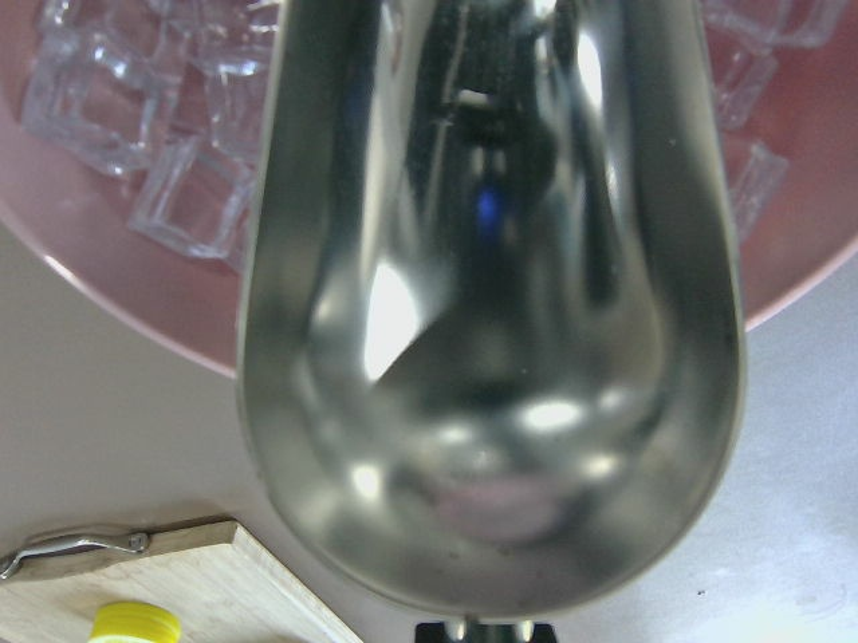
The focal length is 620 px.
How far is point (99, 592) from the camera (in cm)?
41.9
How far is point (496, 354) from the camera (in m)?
0.140
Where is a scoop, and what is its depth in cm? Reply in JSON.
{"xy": [492, 355], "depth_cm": 14.0}
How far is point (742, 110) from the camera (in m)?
0.155
